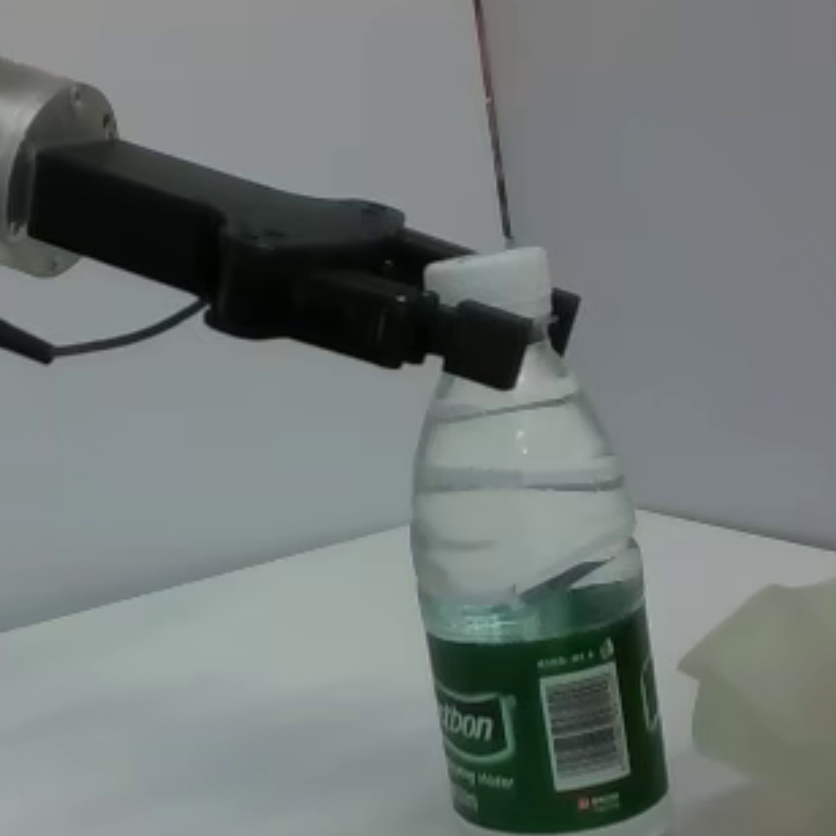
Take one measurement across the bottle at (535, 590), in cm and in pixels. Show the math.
Physical size ≈ 5.8 cm
Edges: (420, 606), (641, 577)
Size in pixels = √((641 - 420)² + (606 - 577)²) = 223 px
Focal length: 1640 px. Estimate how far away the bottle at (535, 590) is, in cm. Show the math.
Depth = focal length · physical size / size in pixels = 1640 · 5.8 / 223 = 42.7 cm
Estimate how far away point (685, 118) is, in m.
0.777
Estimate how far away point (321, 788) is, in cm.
57.8
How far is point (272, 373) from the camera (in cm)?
90.9
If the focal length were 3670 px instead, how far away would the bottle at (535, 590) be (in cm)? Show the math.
Depth = focal length · physical size / size in pixels = 3670 · 5.8 / 223 = 95.5 cm
